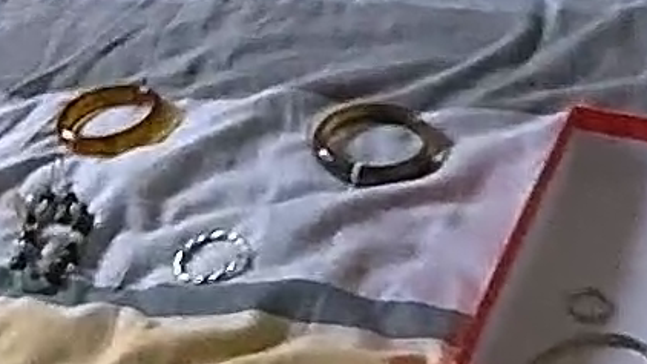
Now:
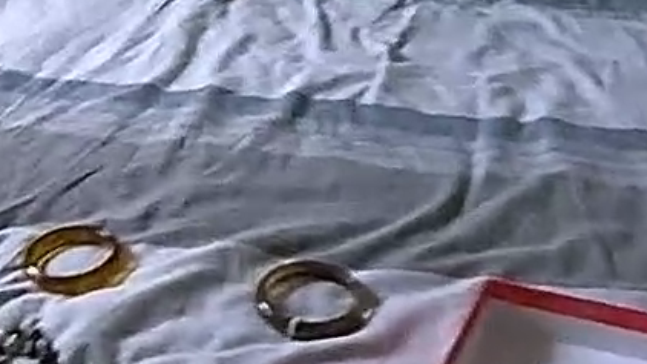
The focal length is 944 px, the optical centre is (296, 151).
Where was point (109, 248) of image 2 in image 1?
[150, 105]
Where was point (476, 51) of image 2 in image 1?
out of view
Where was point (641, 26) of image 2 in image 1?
out of view
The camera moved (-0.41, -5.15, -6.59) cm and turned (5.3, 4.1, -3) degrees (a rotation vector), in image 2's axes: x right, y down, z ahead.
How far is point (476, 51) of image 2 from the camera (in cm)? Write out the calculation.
In image 1: out of view, so can't triangulate
Estimated depth ≈ 102.1 cm
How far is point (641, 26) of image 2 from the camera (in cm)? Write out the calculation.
In image 1: out of view, so can't triangulate
Estimated depth ≈ 108.0 cm
